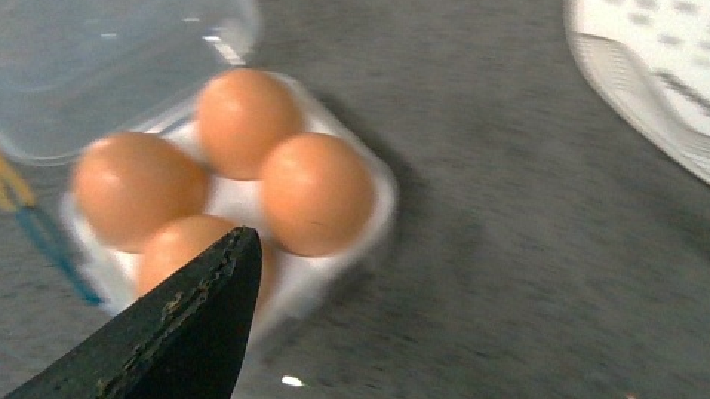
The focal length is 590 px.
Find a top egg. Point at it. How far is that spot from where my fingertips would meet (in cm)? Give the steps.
Where the fingertips would meet: at (489, 248), depth ≈ 10.0 cm
Top egg: at (249, 111), depth ≈ 22.8 cm
Ahead = object depth - fingertip depth = 22.8 - 10.0 = 12.8 cm
Right of the fingertips ≈ -8.3 cm
Down from the fingertips ≈ -2.4 cm
Distance = √(ahead² + right² + down²) = √(12.8² + (-8.3)² + (-2.4)²) = 15.4 cm
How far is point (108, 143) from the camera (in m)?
0.212
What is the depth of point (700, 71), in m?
0.221
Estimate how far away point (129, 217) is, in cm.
20.5
